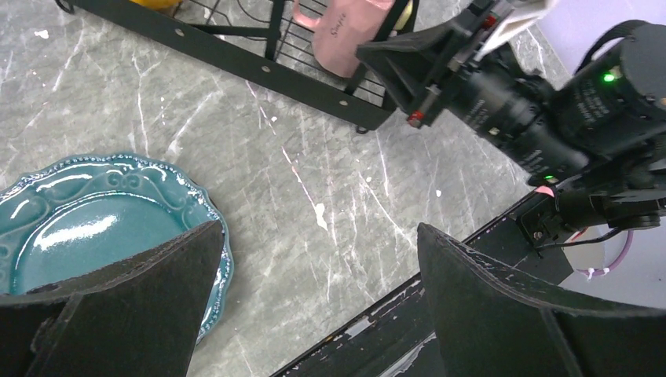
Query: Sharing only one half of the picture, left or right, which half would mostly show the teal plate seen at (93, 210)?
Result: Left.
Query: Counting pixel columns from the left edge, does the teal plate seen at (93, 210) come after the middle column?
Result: No.
